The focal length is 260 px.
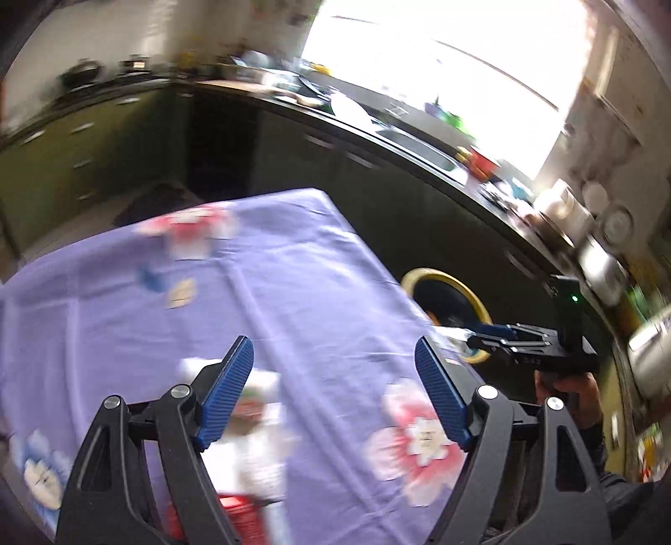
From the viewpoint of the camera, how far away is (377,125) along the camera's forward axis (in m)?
1.01

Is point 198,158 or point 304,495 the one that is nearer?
point 304,495

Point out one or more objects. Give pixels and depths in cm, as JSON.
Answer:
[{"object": "tabletop", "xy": [294, 268], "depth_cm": 36.4}]

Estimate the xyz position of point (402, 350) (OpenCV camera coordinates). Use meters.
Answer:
(0.091, 0.100, 0.322)

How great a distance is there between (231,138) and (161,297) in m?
1.05

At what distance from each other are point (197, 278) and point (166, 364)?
0.12 meters

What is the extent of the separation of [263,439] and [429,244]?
2.504 feet

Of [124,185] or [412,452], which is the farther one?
[124,185]

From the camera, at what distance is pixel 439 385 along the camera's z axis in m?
0.08

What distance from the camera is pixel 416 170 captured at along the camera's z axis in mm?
708

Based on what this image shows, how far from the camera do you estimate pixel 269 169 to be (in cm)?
100.7

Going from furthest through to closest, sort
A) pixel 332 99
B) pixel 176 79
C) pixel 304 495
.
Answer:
pixel 176 79
pixel 332 99
pixel 304 495

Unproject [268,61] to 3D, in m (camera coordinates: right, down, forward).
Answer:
(-0.389, -1.277, 1.116)

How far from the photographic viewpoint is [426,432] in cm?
24.8

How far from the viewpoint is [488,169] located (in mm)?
930

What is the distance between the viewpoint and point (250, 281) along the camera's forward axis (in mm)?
323

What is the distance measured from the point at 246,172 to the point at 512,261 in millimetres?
1132

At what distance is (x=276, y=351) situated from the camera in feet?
0.89
